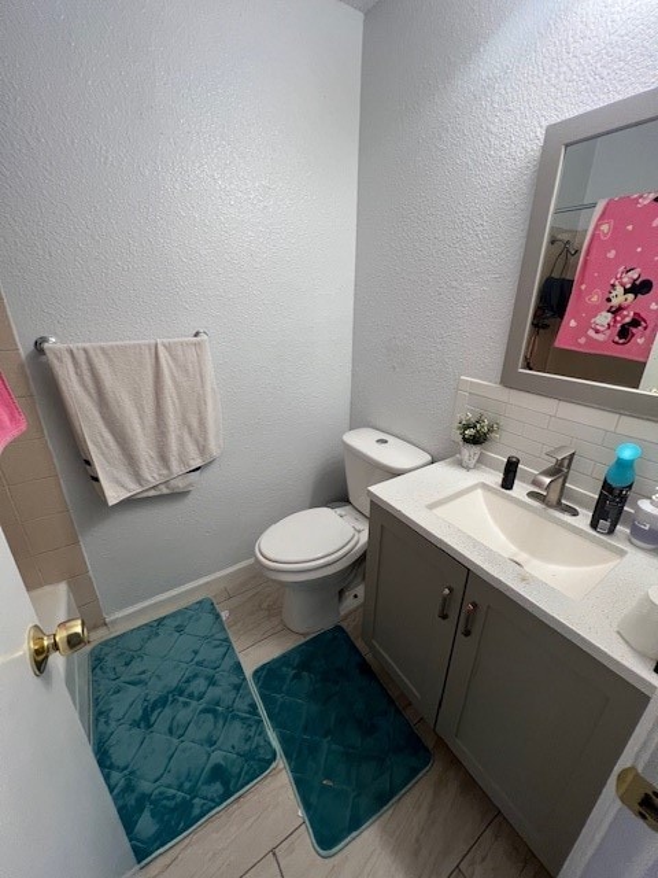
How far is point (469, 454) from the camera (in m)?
1.262
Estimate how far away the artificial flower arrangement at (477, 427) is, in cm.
124.1
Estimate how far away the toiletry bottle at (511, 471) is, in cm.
113.8
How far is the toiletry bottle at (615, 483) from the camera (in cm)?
91.9
